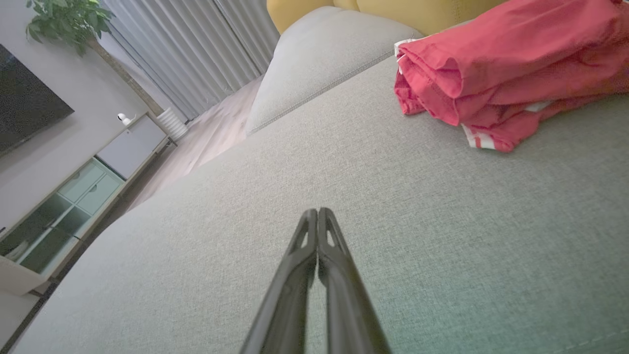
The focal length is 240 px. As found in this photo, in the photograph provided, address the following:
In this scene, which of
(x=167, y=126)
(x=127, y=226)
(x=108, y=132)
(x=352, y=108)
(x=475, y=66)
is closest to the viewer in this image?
(x=475, y=66)

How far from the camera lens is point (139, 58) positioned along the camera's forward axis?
3.279 metres

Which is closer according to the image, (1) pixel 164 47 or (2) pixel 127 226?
(2) pixel 127 226

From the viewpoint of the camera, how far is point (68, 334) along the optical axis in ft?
1.075

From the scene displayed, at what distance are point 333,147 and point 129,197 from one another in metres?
2.794

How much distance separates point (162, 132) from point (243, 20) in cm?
178.9

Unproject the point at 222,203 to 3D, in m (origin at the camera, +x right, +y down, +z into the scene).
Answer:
(-0.125, 0.009, 0.327)

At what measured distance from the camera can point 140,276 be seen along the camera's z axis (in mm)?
318

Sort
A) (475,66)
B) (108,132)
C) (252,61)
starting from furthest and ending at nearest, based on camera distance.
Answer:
(252,61) > (108,132) > (475,66)

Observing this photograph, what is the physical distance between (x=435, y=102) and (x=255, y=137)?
1.110 ft

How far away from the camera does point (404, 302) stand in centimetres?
15.9

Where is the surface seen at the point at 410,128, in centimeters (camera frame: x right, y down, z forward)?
(9.7, -7.0, 24.5)

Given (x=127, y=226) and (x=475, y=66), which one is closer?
(x=475, y=66)

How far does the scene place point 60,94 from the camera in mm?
2198

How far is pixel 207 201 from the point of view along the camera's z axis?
13.98 inches

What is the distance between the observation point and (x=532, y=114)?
0.571 feet

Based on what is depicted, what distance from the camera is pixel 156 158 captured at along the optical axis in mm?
3096

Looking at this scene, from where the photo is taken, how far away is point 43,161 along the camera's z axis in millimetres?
1897

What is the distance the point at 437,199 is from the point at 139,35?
437.2 centimetres

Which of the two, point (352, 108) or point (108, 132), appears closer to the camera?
point (352, 108)

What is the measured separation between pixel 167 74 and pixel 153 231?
4.026m

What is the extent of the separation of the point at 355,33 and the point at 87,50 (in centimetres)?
351.6

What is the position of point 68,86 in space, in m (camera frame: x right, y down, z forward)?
(-2.463, -1.103, 2.287)
